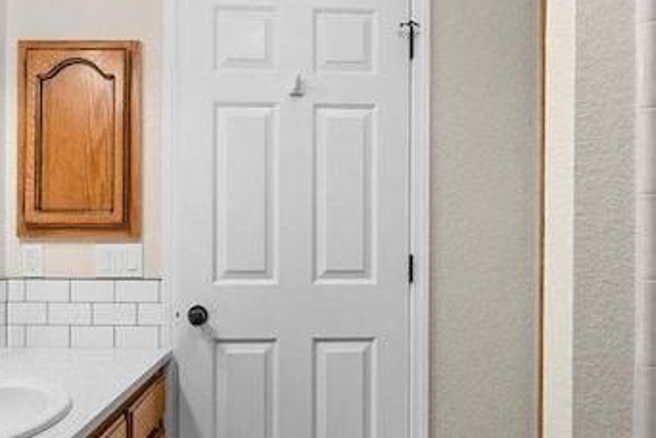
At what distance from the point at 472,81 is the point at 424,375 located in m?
1.02

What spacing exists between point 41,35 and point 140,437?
1.40 meters

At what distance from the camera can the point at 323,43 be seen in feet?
6.52

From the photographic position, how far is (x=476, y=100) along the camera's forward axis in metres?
2.02

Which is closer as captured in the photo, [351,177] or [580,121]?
[580,121]

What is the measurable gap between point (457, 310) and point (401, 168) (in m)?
0.53

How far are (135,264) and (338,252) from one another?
711 mm

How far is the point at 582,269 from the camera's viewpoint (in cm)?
103

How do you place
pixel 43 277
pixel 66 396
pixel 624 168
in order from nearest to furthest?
1. pixel 624 168
2. pixel 66 396
3. pixel 43 277

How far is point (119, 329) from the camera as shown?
6.40 feet

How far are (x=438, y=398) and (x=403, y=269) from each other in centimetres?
46

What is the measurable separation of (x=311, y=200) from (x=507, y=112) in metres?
0.74

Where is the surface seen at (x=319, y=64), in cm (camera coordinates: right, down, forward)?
(-4, -53, 198)

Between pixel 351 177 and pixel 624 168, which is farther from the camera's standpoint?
pixel 351 177

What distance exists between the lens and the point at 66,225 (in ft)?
6.32

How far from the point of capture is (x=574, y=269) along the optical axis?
3.39 feet

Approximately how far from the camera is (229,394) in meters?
1.95

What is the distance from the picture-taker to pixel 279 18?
1978mm

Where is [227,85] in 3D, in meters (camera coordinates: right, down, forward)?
(-0.35, -0.45, 1.96)

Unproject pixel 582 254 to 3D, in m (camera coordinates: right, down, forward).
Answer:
(0.44, 0.06, 1.03)

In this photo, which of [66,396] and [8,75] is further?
[8,75]

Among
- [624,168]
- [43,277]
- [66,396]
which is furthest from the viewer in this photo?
[43,277]

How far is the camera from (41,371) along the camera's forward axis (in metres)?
1.60
